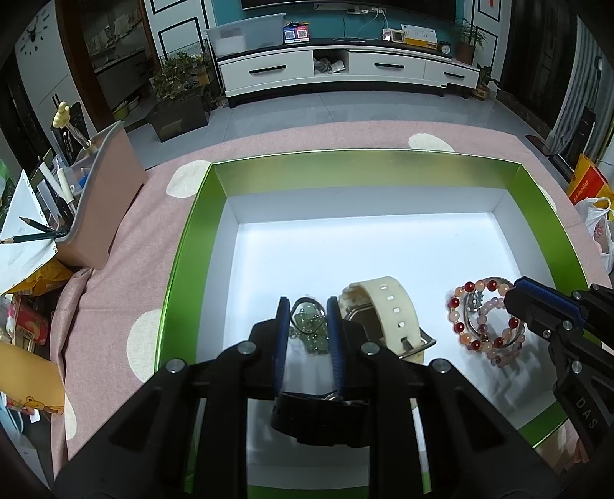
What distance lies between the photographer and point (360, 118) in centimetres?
121.0

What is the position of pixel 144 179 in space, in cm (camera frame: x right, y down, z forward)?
(-24.0, -9.4, 28.0)

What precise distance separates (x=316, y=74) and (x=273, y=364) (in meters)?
1.698

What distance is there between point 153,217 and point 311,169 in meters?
0.200

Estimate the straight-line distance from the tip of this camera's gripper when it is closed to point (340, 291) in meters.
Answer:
0.048

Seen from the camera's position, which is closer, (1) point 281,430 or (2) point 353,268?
(1) point 281,430

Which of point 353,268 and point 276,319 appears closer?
point 276,319

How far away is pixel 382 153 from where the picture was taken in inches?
5.97

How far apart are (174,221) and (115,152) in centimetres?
13.6

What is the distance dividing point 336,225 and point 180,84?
172.4 cm

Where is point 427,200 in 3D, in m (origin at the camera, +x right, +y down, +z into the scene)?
(0.108, -0.038, 0.189)

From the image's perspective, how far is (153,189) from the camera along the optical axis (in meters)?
0.267

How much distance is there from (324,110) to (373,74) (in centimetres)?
51.3

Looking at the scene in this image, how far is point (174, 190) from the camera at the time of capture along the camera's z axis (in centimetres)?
25.8

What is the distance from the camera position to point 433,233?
0.193 m

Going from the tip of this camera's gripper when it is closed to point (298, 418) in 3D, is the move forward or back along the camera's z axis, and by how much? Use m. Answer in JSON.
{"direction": "back", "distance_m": 0.054}

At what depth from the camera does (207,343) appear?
5.11 inches

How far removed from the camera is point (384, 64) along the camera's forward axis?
1.220 meters

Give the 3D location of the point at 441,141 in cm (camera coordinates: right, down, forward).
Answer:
(19.7, -14.9, 28.3)

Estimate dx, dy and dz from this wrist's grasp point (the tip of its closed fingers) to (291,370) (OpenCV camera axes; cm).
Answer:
(-1.0, 5.1, 1.1)

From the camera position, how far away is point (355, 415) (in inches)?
2.96

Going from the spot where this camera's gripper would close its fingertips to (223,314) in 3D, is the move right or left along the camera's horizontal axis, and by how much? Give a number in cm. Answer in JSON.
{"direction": "left", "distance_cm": 6.1}

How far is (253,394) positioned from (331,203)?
15.7 centimetres

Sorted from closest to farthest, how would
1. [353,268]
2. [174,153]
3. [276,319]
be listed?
[276,319] → [353,268] → [174,153]

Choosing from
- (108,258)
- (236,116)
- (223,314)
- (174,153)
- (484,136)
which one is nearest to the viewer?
(223,314)

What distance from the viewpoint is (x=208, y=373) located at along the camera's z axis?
7.0 centimetres
